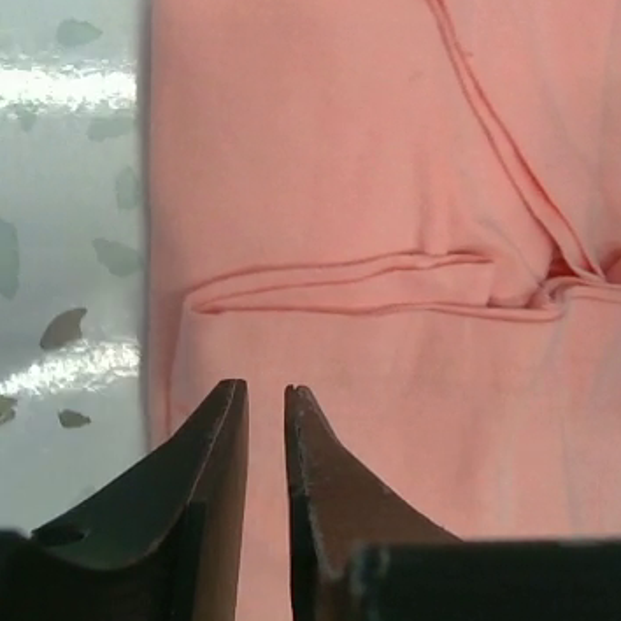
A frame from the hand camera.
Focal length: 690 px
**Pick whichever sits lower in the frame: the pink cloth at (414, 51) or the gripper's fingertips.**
The gripper's fingertips

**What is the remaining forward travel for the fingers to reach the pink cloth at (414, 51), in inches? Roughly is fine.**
4

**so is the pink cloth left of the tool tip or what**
Nope

